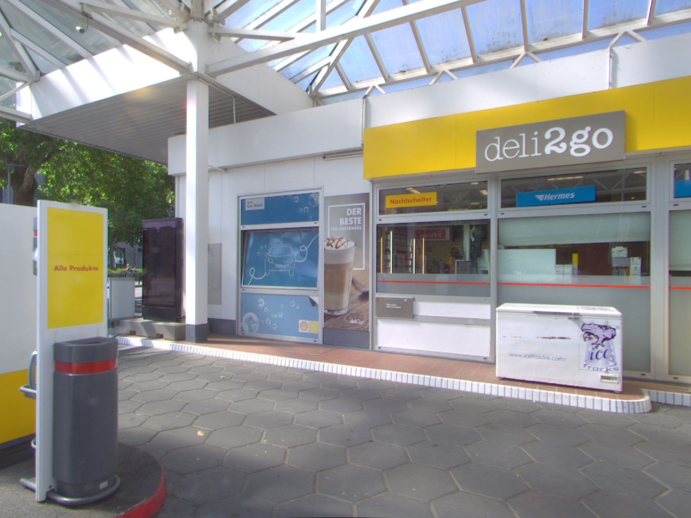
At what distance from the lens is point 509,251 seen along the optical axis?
6384 millimetres

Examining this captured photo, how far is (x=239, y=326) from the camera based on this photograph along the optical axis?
8638 millimetres

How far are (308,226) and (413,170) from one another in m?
2.27

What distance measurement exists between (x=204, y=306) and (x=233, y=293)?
82 cm

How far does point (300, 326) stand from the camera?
26.1ft

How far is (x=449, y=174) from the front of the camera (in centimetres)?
672

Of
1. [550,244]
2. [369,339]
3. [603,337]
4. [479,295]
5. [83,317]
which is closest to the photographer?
[83,317]

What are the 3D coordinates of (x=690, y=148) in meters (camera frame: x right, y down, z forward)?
(4.23, -1.30, 5.34)

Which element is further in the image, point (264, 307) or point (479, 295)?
point (264, 307)

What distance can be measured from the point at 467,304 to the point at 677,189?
2980 mm

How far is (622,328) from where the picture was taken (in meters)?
4.90

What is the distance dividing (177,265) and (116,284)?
600 cm

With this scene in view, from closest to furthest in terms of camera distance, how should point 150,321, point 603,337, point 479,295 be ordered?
point 603,337
point 479,295
point 150,321

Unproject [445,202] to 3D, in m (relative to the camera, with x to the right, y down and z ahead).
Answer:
(2.22, -1.22, 9.57)

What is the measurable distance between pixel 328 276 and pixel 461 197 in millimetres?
3362

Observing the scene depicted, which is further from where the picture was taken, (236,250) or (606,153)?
(236,250)

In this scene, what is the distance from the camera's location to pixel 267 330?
8.29 m

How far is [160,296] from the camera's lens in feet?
28.7

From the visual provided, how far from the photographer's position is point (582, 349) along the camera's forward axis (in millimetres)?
5086

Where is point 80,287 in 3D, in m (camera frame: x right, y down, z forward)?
(-1.71, 0.18, 2.69)

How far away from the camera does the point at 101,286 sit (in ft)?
9.23

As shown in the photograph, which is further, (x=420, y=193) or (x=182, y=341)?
(x=420, y=193)

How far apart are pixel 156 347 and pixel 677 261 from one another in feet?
27.5
